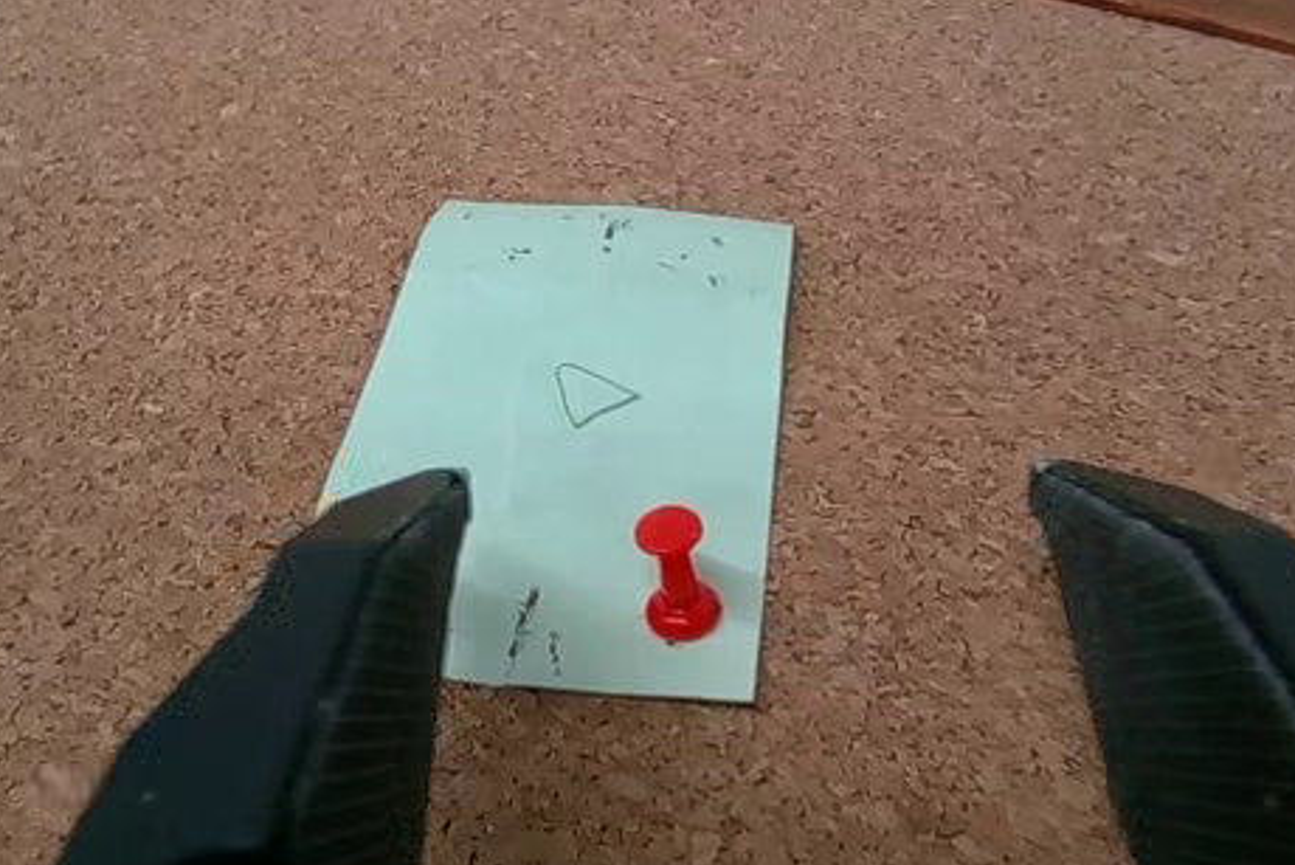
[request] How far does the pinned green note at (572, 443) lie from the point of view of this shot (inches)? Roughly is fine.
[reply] 5 in
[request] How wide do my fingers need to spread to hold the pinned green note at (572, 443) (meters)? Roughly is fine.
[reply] 0.05 m
